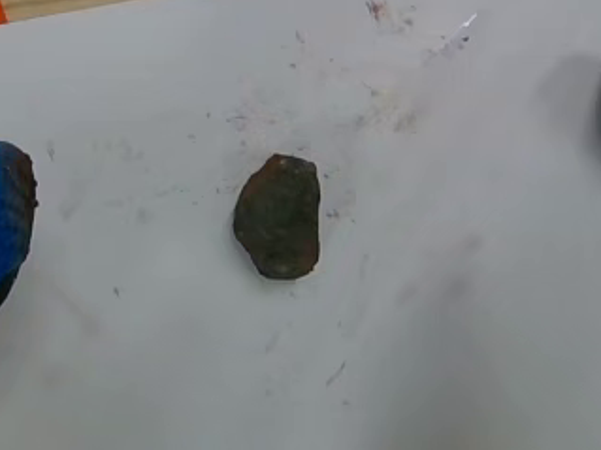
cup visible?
No
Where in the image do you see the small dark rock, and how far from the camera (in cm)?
(279,213), 16.5 cm
